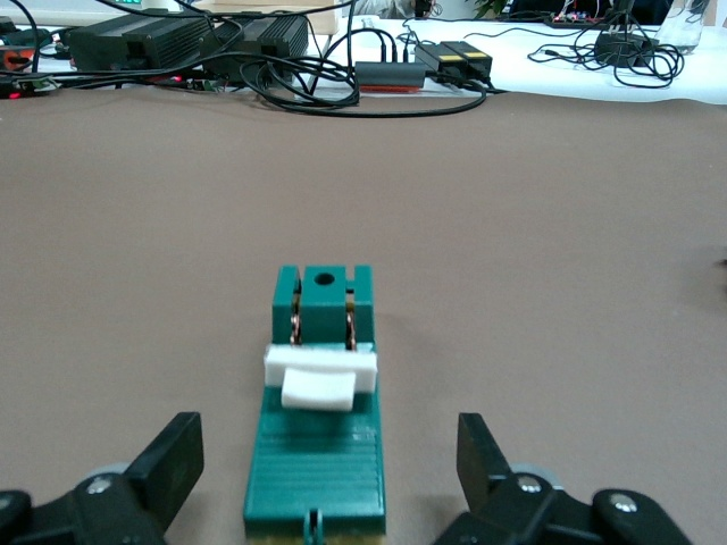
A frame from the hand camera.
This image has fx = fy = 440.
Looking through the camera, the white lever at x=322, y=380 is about 145 mm away.
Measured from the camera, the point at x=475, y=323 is 236 mm away.
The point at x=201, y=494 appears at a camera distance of 163 mm.
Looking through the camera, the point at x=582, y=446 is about 179 mm away.
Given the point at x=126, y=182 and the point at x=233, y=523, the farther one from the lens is the point at x=126, y=182.
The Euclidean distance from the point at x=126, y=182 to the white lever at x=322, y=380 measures 303 mm.
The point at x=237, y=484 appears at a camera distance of 166 mm.
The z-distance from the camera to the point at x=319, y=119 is 482 mm.
